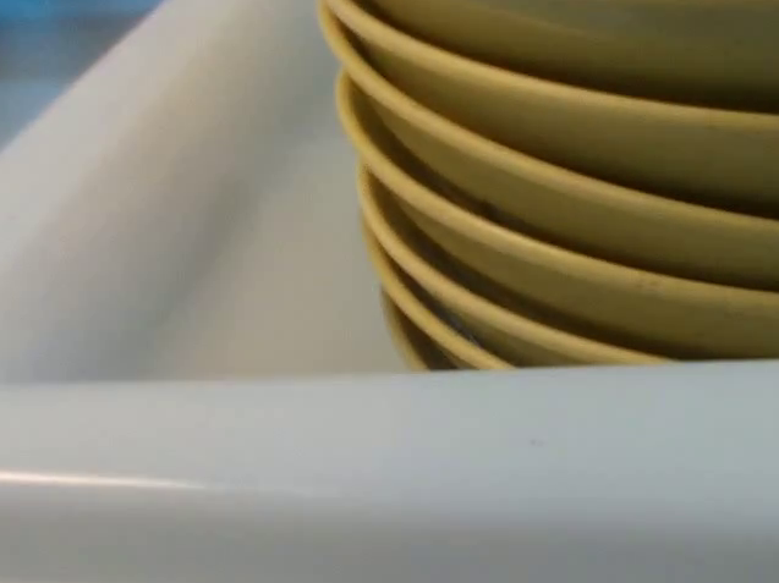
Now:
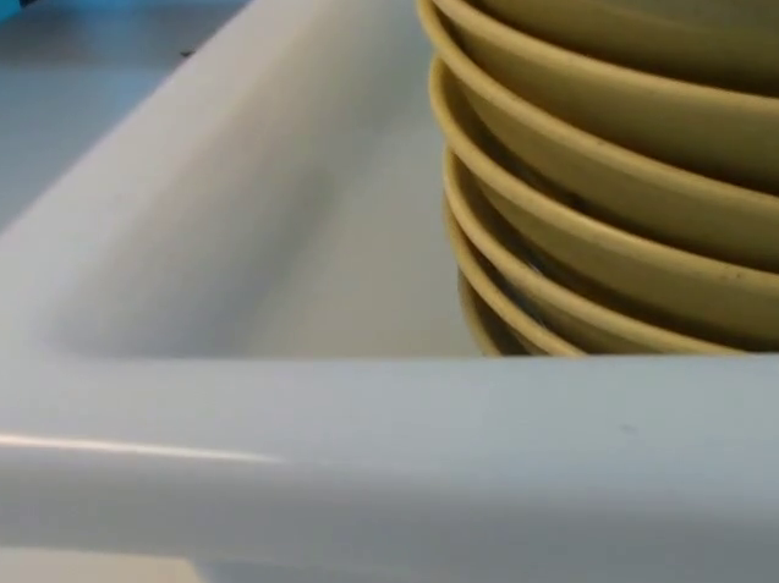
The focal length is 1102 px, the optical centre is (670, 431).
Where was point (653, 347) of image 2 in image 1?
[577, 358]
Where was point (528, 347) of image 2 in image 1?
[454, 361]
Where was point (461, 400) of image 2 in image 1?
[379, 418]
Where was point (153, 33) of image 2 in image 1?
[82, 45]
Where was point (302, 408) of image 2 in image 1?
[215, 431]
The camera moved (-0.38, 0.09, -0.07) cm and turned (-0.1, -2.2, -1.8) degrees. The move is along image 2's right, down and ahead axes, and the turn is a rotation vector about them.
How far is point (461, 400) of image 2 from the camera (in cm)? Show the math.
In image 1: (379, 418)
Lens distortion: small
With the camera's turn undone = (379, 418) rotated by (0.1, 2.2, 1.8) degrees = (424, 408)
Shift in x = 424 − 461 = -37 px
Pixels from centre = 424 − 670 = -246 px
Depth = (focal length × move right − pixels from centre × move ahead) / shift = (1102 × (-0.38) − (-246) × (-0.07)) / (-37) = (-418.76 − 17.22) / (-37) = -435.98 / (-37) = 11.8 cm
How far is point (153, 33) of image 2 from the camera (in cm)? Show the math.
In image 1: (82, 45)
Lens distortion: small
With the camera's turn undone = (82, 45) rotated by (0.1, 2.2, 1.8) degrees = (147, 33)
Shift in x = 147 − 153 = -6 px, too small to triangulate
Depth by eye ≈ 67.2 cm
